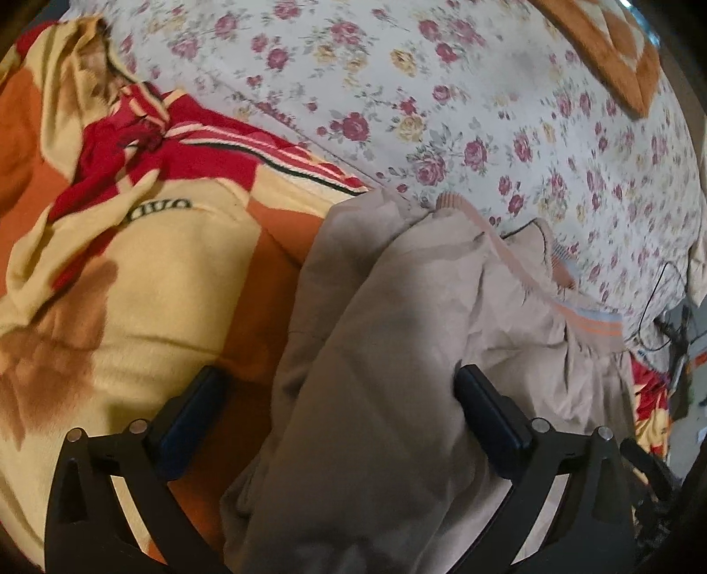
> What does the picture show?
A two-fingered gripper is over a crumpled grey-beige cloth item lying on a yellow, orange and red blanket, with floral fabric behind.
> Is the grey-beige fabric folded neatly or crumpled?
It is crumpled.
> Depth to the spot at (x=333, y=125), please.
19.8 cm.
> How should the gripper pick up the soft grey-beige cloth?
Pinch a raised fold and lift slowly.
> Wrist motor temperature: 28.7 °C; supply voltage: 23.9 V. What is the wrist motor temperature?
28.7 °C
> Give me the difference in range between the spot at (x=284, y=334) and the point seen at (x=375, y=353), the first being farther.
4.1 cm.
